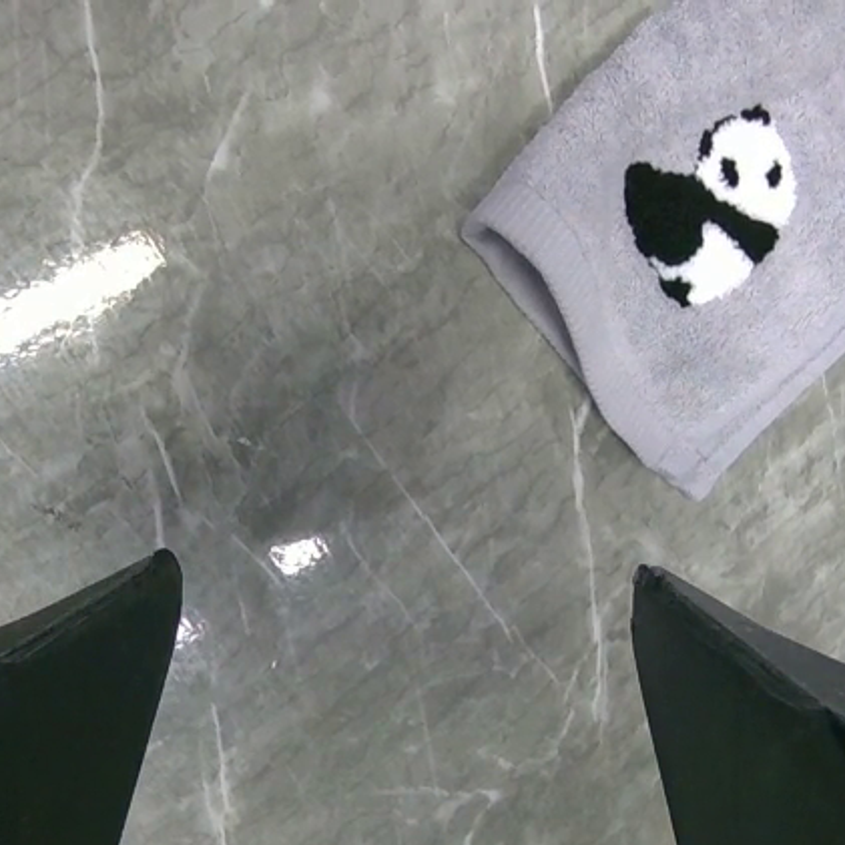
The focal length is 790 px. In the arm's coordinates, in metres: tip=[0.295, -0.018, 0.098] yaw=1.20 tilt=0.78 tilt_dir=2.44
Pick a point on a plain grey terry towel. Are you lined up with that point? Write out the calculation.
Plain grey terry towel: pixel (747, 185)
Where the gripper would land, going straight down: (325, 501)
Error right in the picture ≈ 0.134 m
Error up in the picture ≈ 0.097 m
Picture right, in the arm's axes = (cos(yaw), sin(yaw)) = (cos(1.20), sin(1.20)) = (0.362, 0.932)
Picture up, in the arm's axes = (-sin(yaw), cos(yaw)) = (-0.932, 0.362)
Move = error right × picture right + error up × picture up = 0.134 × (0.362, 0.932) + 0.097 × (-0.932, 0.362) = (-0.042, 0.160) m
Goal = tip + move = (0.295, -0.018) + (-0.042, 0.160) = (0.253, 0.142) m
Distance to move = √((-0.042)² + 0.160²) = 0.165 m
Lined up (within 0.02 m)? 0.165 ≥ 0.02, so no
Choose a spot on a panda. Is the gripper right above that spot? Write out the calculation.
Panda: pixel (707, 225)
Where the gripper would land, going straight down: (325, 501)
Error right in the picture ≈ 0.119 m
Error up in the picture ≈ 0.084 m
Picture right, in the arm's axes = (cos(yaw), sin(yaw)) = (cos(1.20), sin(1.20)) = (0.362, 0.932)
Picture up, in the arm's axes = (-sin(yaw), cos(yaw)) = (-0.932, 0.362)
Move = error right × picture right + error up × picture up = 0.119 × (0.362, 0.932) + 0.084 × (-0.932, 0.362) = (-0.035, 0.141) m
Goal = tip + move = (0.295, -0.018) + (-0.035, 0.141) = (0.260, 0.123) m
Distance to move = √((-0.035)² + 0.141²) = 0.145 m
Lined up (within 0.02 m)? 0.145 ≥ 0.02, so no
